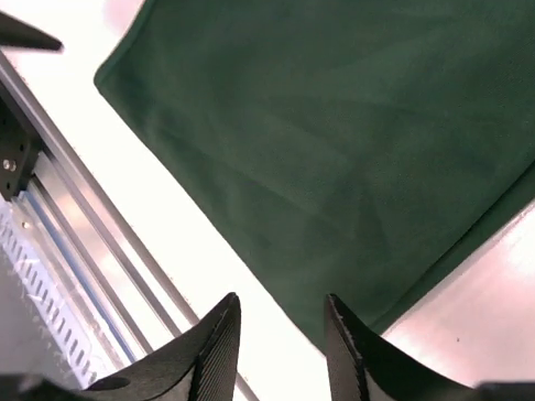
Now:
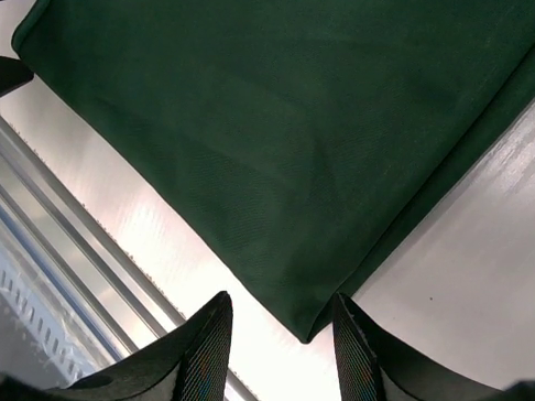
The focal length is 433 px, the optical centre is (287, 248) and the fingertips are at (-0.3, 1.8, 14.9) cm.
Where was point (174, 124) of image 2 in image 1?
[233, 162]
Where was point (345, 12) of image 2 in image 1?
[401, 84]
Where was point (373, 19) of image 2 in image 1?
[426, 92]
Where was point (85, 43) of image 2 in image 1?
[162, 84]
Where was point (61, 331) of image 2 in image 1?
[88, 343]
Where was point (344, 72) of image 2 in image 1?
[395, 133]
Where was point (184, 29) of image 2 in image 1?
[254, 82]
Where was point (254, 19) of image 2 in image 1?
[319, 80]
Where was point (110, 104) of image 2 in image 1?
[177, 139]
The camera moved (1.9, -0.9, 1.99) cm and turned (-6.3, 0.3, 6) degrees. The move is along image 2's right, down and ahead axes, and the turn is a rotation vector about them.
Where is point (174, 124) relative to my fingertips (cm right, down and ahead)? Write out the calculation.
Same point in image 1: (233, 162)
Lens distortion: small
With the camera's turn undone = (233, 162) rotated by (6.3, -0.3, -6) degrees = (218, 118)
Disparity in x = 218 − 174 = 44 px
Pixels from centre = 218 − 287 = -69 px
Depth = (focal length × move right − pixels from centre × move ahead) ÷ disparity = (433 × 1.9 − (-69) × 1.99) ÷ 44 = (822.7 − (-137.31)) ÷ 44 = 960.01 ÷ 44 = 21.8 cm
Right of the camera = (x − centre x) × depth ÷ focal length = (174 − 287) × 21.8 ÷ 433 = -5.7 cm
Down from the camera = (y − centre y) × depth ÷ focal length = (124 − 248) × 21.8 ÷ 433 = -6.2 cm
Offset = (right, down, depth) − fingertips = (-5.7, -6.2, 21.8) − (-0.3, 1.8, 14.9) = (-5.4, -8.0, 6.9) cm
Between the fingers? no
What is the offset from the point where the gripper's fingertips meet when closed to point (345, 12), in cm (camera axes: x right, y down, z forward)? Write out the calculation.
Same point in image 1: (401, 84)
Lens distortion: small
With the camera's turn undone = (401, 84) rotated by (6.3, -0.3, -6) degrees = (383, 16)
Disparity in x = 383 − 345 = 38 px
Pixels from centre = 383 − 287 = 96 px
Depth = (focal length × move right − pixels from centre × move ahead) ÷ disparity = (433 × 1.9 − 96 × 1.99) ÷ 38 = (822.7 − 191.04) ÷ 38 = 631.66 ÷ 38 = 16.6 cm
Right of the camera = (x − centre x) × depth ÷ focal length = (345 − 287) × 16.6 ÷ 433 = 2.2 cm
Down from the camera = (y − centre y) × depth ÷ focal length = (12 − 248) × 16.6 ÷ 433 = -9.0 cm
Offset = (right, down, depth) − fingertips = (2.2, -9.0, 16.6) − (-0.3, 1.8, 14.9) = (2.5, -10.8, 1.7) cm
Between the fingers? no
